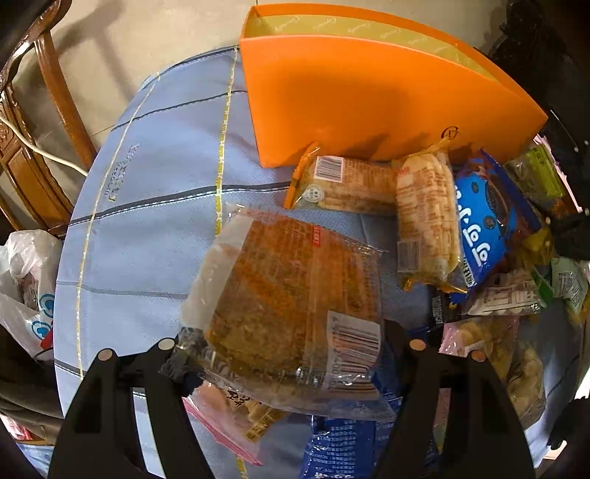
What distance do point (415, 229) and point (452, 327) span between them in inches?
2.62

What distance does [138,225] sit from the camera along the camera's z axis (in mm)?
165

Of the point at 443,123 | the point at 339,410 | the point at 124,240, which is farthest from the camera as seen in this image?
the point at 124,240

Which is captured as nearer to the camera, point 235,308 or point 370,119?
point 235,308

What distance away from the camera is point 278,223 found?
110mm

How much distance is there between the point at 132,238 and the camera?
0.160 m

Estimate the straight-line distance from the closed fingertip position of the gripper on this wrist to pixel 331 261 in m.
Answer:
0.042

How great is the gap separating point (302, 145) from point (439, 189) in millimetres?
102

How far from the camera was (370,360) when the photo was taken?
0.075 meters

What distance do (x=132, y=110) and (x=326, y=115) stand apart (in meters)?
0.322

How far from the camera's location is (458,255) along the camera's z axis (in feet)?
0.350

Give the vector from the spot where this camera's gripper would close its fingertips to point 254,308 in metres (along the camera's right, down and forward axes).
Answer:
(-0.013, -0.011, -0.050)

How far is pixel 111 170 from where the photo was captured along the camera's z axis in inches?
7.68

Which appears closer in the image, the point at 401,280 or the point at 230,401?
the point at 230,401

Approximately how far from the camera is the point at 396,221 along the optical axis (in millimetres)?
162

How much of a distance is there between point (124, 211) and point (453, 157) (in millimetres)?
324

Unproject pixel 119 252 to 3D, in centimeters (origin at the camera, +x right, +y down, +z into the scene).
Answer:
(-15.1, 0.8, 15.6)

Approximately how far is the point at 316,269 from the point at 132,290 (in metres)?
0.146

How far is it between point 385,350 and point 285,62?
14.8 cm

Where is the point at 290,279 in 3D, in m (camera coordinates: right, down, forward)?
(-0.001, 0.014, 0.091)

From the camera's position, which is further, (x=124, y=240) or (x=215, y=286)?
(x=124, y=240)

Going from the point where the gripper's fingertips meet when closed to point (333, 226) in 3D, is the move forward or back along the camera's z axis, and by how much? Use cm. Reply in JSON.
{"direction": "forward", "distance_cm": 3.1}

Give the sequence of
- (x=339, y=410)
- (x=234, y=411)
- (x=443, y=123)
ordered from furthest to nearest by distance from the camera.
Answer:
(x=443, y=123) → (x=234, y=411) → (x=339, y=410)

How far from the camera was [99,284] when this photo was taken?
14.4 centimetres

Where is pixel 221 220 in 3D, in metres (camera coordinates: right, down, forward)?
(-0.054, -0.018, 0.165)

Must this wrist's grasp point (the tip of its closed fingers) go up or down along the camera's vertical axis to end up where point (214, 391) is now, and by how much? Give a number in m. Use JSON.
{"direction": "down", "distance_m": 0.051}

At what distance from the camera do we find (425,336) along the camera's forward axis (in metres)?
0.123
